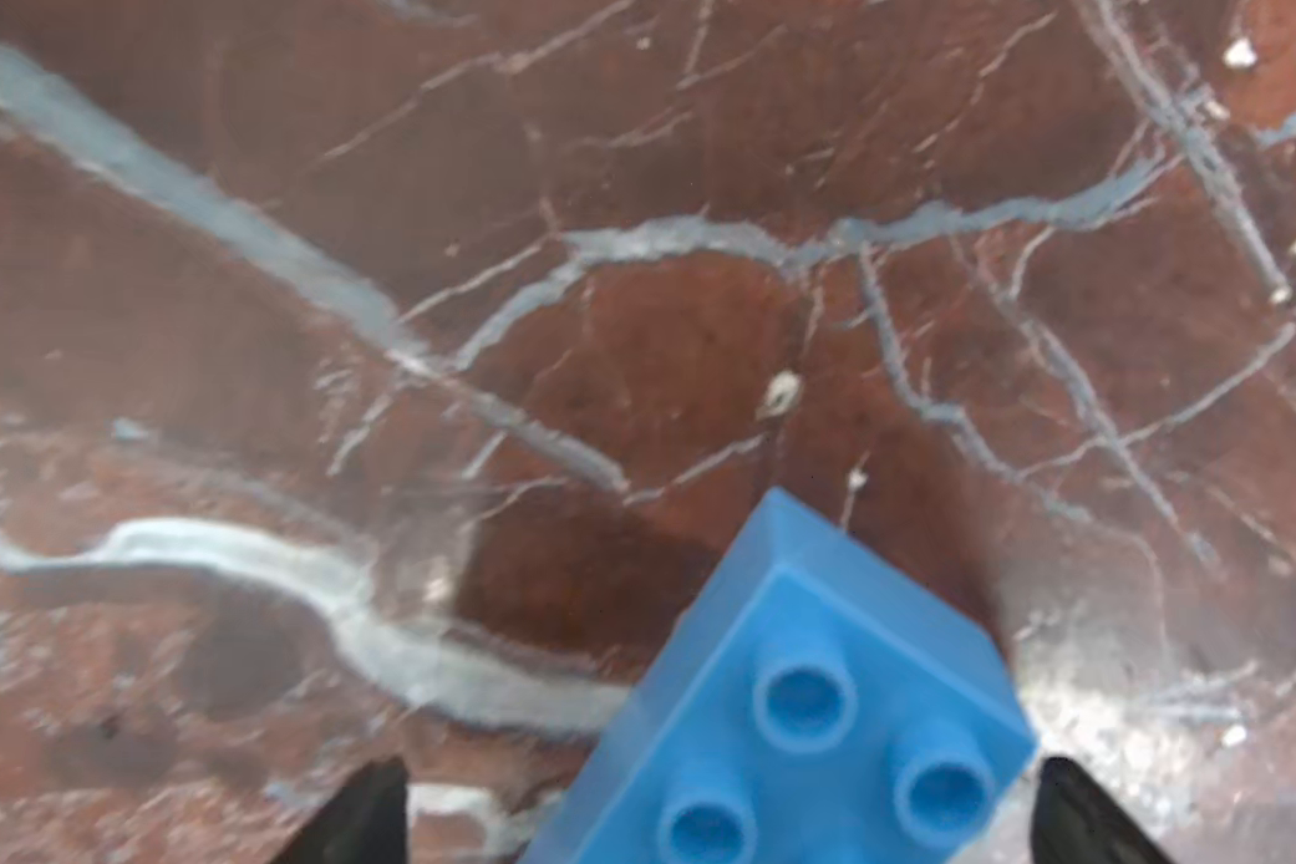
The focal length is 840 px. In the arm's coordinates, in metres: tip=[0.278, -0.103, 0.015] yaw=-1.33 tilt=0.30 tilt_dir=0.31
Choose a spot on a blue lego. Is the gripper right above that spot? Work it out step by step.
Blue lego: at (755, 821)
Where the gripper would land: (708, 820)
Gap right in the image ≈ 0.005 m
Gap up in the image ≈ 0.010 m
Image right, in the arm's axes = (cos(yaw), sin(yaw)) = (cos(-1.33), sin(-1.33)) = (0.238, -0.971)
Image up, in the arm's axes = (-sin(yaw), cos(yaw)) = (0.971, 0.238)
Move = gap right × image right + gap up × image up = 0.005 × (0.238, -0.971) + 0.010 × (0.971, 0.238) = (0.011, -0.002) m
Goal = tip + move = (0.278, -0.103) + (0.011, -0.002) = (0.289, -0.105) m
Distance to move = √(0.011² + (-0.002)²) = 0.011 m
Lined up (within 0.02 m)? 0.011 < 0.02, so yes
